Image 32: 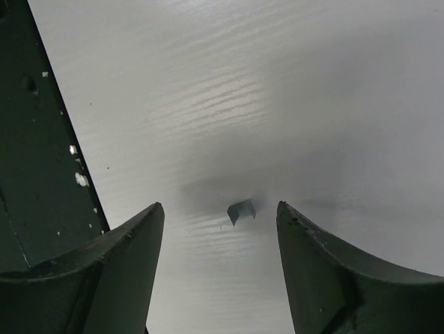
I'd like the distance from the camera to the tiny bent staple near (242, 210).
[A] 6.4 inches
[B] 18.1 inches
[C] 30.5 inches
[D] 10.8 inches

[A]

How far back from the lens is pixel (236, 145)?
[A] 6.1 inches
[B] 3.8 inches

[A]

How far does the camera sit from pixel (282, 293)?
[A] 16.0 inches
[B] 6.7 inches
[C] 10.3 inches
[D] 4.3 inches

[B]

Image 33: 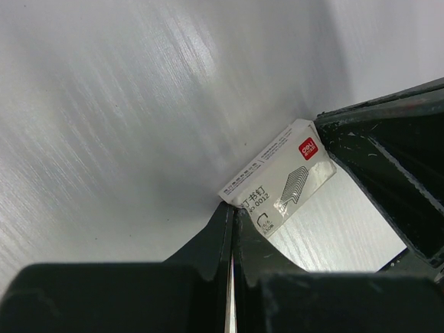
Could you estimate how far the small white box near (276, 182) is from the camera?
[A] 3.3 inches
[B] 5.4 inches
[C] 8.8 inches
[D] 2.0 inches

[B]

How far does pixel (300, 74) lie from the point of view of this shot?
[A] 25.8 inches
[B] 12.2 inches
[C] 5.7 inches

[C]

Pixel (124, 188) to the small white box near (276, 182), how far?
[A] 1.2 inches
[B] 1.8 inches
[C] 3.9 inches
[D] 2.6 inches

[D]

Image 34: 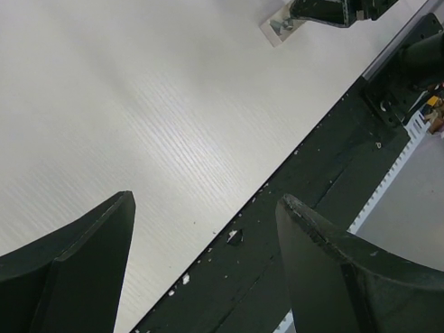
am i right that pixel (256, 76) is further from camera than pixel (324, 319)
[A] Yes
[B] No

[A]

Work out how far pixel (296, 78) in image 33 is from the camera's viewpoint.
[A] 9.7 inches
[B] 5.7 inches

[B]

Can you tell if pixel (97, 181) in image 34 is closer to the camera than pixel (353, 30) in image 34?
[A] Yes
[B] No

[A]

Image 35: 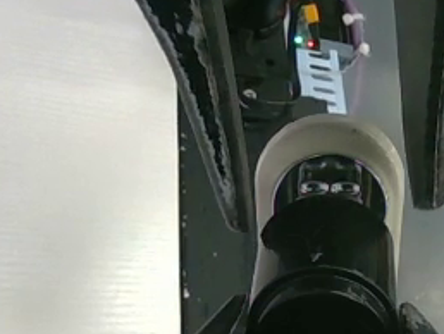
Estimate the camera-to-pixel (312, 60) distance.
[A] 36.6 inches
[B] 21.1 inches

[B]

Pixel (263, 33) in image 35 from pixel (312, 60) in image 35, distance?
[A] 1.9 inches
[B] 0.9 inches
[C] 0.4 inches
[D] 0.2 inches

[A]

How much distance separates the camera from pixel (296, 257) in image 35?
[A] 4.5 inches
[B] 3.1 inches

[A]

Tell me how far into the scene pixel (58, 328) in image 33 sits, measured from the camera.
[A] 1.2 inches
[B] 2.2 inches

[A]

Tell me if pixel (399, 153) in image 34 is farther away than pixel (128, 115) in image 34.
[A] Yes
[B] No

[A]

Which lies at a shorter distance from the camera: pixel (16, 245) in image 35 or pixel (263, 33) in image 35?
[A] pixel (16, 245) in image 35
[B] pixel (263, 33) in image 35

[A]

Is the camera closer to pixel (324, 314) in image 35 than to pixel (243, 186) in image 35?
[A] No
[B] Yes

[B]

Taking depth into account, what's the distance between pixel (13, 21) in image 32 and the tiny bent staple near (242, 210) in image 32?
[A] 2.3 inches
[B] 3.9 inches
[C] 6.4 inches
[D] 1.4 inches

[C]

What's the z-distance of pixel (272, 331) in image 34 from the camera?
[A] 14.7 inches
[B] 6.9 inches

[A]

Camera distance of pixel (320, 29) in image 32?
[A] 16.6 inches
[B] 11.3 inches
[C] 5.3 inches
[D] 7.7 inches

[C]

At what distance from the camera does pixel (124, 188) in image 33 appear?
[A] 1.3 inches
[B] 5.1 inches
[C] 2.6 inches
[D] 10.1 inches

[B]

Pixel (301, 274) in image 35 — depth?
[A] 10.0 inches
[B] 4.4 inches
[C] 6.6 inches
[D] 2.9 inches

[B]

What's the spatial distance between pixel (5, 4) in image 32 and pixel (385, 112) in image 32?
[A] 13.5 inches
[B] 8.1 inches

[B]

